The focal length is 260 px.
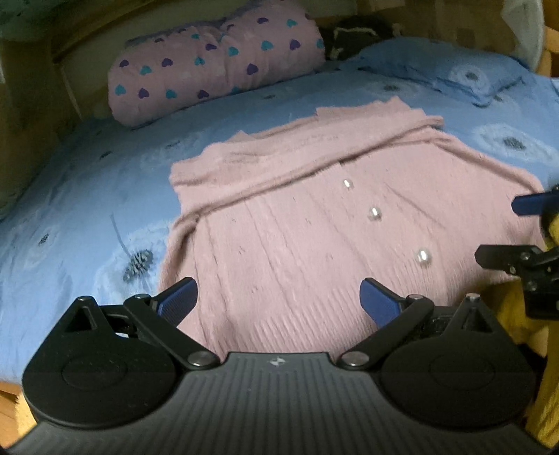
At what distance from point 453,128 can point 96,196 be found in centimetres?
76.5

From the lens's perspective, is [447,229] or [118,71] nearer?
[447,229]

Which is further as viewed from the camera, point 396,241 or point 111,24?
point 111,24

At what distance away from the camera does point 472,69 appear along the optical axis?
503 millimetres

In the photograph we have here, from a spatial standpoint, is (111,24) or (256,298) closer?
(256,298)

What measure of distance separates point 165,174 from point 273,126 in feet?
0.80

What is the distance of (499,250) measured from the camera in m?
0.12

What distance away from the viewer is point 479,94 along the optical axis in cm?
47.1

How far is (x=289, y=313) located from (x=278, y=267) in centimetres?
4.7

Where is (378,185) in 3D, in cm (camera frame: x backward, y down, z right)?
(-28.4, -3.9, 11.4)

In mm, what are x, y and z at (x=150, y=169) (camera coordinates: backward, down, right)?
(-519, -109, -286)

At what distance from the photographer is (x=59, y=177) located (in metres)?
0.75

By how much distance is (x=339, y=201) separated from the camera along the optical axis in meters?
0.27

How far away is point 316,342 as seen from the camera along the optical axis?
0.16 m

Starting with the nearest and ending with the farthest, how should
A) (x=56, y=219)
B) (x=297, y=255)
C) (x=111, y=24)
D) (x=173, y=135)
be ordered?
(x=297, y=255) < (x=56, y=219) < (x=173, y=135) < (x=111, y=24)

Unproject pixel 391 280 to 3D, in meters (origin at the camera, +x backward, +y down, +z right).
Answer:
(-0.182, 0.047, 0.085)

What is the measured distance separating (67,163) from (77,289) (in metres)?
0.99

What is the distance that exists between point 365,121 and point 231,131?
0.30 m

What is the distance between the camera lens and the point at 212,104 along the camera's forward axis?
2.861 ft

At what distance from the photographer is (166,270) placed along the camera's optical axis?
223 mm

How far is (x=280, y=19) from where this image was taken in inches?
31.34

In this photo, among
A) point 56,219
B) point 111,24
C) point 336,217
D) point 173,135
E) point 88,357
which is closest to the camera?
point 88,357

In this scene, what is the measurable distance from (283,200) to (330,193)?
53 mm
